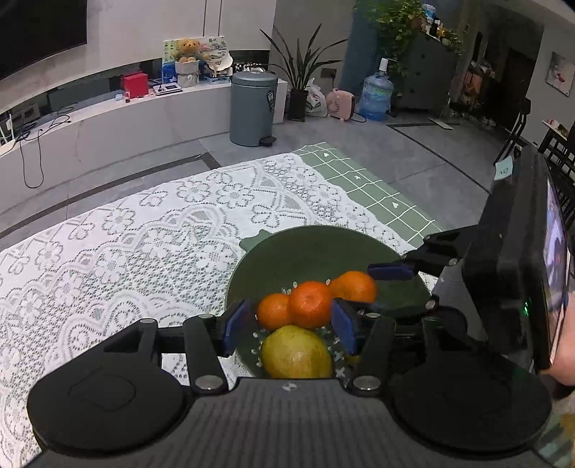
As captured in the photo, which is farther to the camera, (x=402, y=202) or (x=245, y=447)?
(x=402, y=202)

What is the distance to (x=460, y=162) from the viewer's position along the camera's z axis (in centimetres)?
187.1

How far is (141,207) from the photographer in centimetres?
39.2

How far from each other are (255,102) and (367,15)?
4.973ft

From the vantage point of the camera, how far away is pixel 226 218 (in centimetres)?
39.9

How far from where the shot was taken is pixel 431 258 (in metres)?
0.189

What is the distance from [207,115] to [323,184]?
3.910 ft

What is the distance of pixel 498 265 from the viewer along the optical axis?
70 millimetres

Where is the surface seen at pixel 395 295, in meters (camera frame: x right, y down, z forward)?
(0.118, 0.060, 0.279)

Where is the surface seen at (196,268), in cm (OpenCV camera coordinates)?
(-11.7, 3.5, 32.7)

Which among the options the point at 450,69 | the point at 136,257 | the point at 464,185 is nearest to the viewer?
the point at 136,257

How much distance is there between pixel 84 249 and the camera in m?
0.316

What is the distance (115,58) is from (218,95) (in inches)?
26.89

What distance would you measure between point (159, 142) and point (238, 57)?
30.92 inches

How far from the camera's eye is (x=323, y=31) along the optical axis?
1584 millimetres

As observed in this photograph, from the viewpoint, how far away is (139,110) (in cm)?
110.8

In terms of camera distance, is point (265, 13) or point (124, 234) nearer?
point (124, 234)
